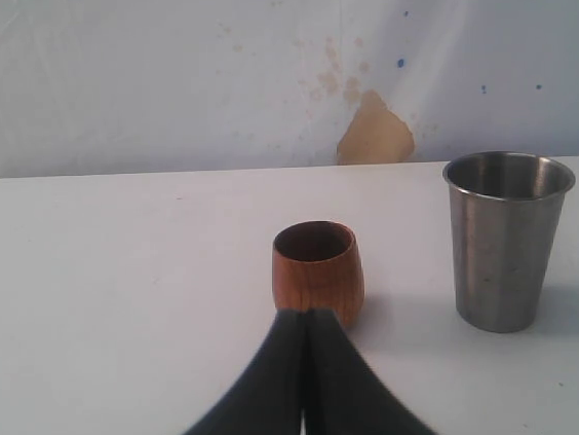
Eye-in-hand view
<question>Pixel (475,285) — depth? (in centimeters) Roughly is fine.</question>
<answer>approx. 39 cm</answer>
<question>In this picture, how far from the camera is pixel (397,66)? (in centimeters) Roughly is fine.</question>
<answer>approx. 71 cm</answer>
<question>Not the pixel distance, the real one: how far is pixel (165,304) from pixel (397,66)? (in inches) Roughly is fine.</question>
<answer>approx. 18 in</answer>
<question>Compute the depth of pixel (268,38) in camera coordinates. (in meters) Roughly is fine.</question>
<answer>approx. 0.71 m</answer>
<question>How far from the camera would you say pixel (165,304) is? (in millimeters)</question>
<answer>approx. 480 mm</answer>
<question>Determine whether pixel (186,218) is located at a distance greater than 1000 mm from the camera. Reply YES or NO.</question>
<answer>NO</answer>
